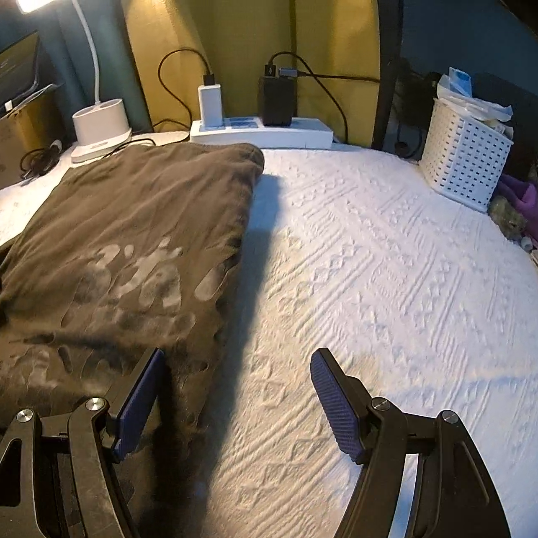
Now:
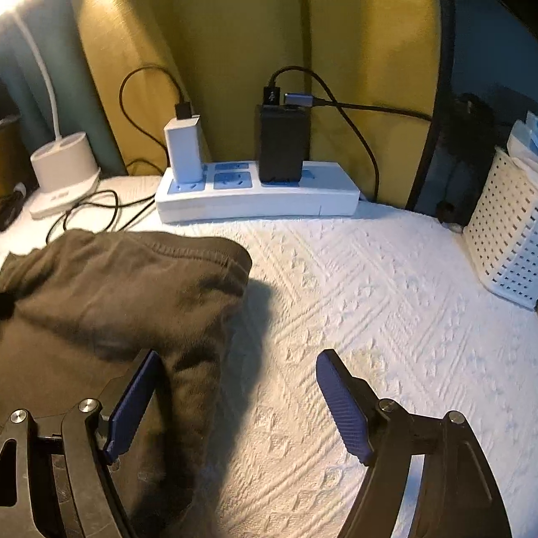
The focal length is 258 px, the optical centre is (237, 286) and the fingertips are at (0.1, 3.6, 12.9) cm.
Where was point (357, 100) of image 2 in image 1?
[328, 72]
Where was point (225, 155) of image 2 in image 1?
[237, 112]
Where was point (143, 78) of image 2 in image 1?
[179, 57]
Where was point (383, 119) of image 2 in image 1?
[346, 83]
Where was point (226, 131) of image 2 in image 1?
[237, 96]
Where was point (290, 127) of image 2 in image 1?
[282, 88]
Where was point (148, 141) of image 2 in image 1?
[177, 105]
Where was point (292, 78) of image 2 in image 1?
[284, 59]
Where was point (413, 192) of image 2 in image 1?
[375, 137]
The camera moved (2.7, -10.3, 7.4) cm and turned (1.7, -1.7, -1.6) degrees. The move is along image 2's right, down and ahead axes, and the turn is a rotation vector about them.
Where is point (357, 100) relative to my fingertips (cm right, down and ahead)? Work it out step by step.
Same point in image 1: (328, 72)
Lens distortion: too large to triangulate
Estimated depth ≈ 16.2 cm
Right of the camera ≈ 10.4 cm
Down from the camera ≈ -16.1 cm
From the fingertips = (right, down, depth) - fingertips = (10.4, -16.1, 16.2) - (0.1, 3.6, 12.9) = (10.3, -19.7, 3.3) cm
Would the fingertips close on that exact spot? no
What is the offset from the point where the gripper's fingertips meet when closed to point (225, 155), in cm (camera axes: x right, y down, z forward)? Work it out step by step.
Same point in image 1: (237, 112)
Lens distortion: too large to triangulate
Estimated depth ≈ 24.8 cm
Right of the camera ≈ -1.2 cm
Down from the camera ≈ -13.8 cm
From the fingertips = (right, down, depth) - fingertips = (-1.2, -13.8, 24.8) - (0.1, 3.6, 12.9) = (-1.3, -17.4, 11.9) cm
Would the fingertips close on that exact spot? no
